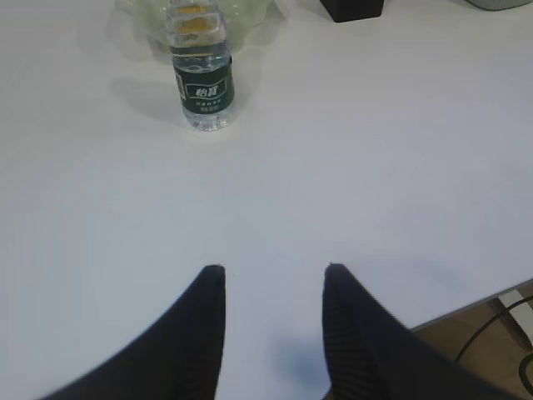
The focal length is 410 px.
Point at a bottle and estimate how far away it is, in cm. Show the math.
Pixel: (196, 31)
Edges: (174, 68), (230, 58)
Span in pixels = √((230 - 174)² + (68 - 58)²) = 57 px
True span ≈ 5.7 cm
Distance = focal length · true span / span in pixels = 410 · 5.7 / 57 = 41.0 cm
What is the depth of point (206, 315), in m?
0.088
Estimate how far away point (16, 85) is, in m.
0.515
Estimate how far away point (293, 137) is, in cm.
45.7
